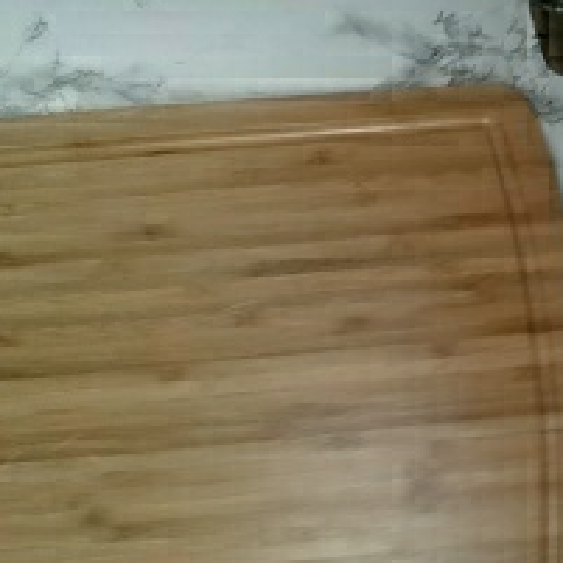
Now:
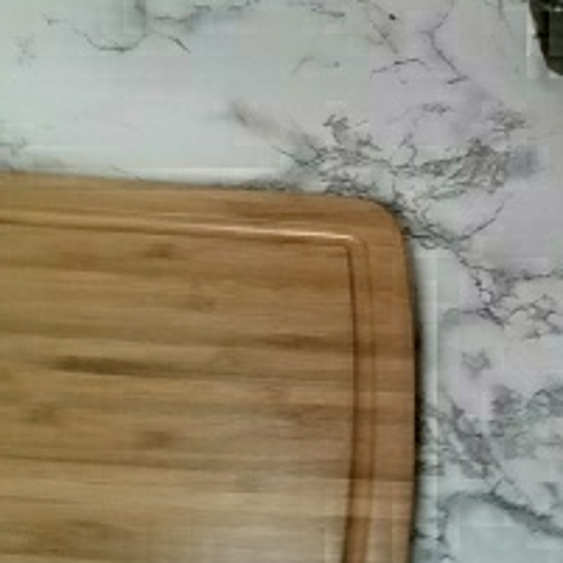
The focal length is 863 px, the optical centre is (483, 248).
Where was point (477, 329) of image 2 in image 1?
out of view
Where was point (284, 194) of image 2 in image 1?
[415, 91]
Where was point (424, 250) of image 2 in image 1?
[550, 125]
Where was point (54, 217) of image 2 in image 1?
[214, 141]
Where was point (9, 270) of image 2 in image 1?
[185, 195]
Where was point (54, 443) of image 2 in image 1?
[262, 341]
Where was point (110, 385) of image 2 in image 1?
[300, 283]
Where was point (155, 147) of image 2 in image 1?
[284, 66]
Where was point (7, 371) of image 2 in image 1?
[204, 284]
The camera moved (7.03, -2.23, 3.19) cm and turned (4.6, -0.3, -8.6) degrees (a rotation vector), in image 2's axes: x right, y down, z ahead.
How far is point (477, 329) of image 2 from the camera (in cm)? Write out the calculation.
In image 1: out of view, so can't triangulate
Depth ≈ 39.6 cm
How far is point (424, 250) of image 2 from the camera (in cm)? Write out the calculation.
In image 1: (550, 125)
Lens distortion: small
Without the rotation = (550, 125) rotated by (-4.6, 0.3, 8.6) degrees = (566, 206)
Disparity in x = 566 - 424 = 142 px
Pixels from centre = 566 - 483 = 83 px
Depth = (focal length · move right - pixels from centre · move ahead) / disparity = (863 · 7.03 - 83 · 3.19) / 142 = (6066.89 - 264.77) / 142 = 5802.12 / 142 = 40.9 cm
